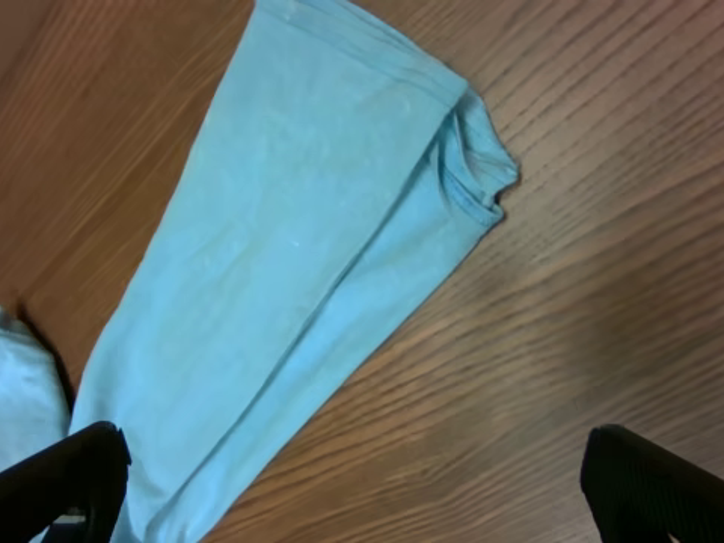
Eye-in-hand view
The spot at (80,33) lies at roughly 15.0 inches from the camera.
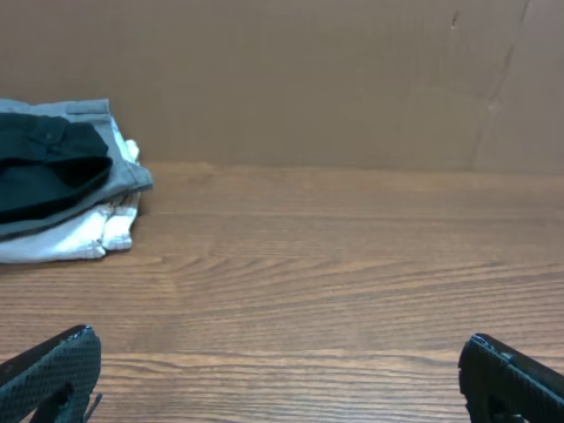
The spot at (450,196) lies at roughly 21.8 inches from the camera.
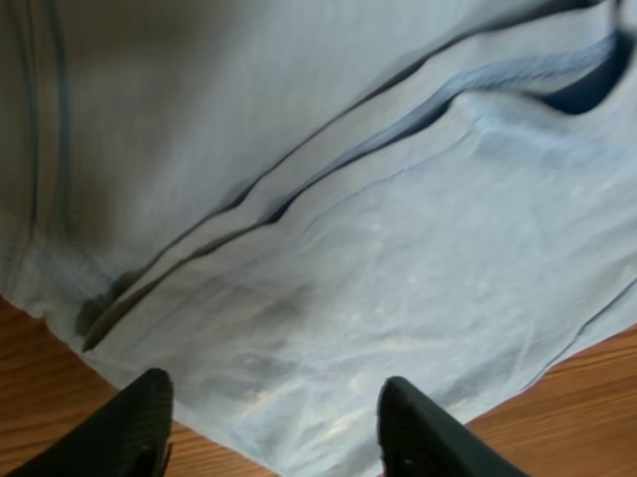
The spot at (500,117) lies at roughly 5.0 inches from the camera.
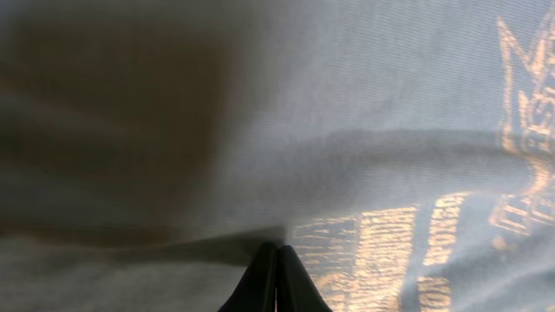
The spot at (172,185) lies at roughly 3.4 inches from the camera.
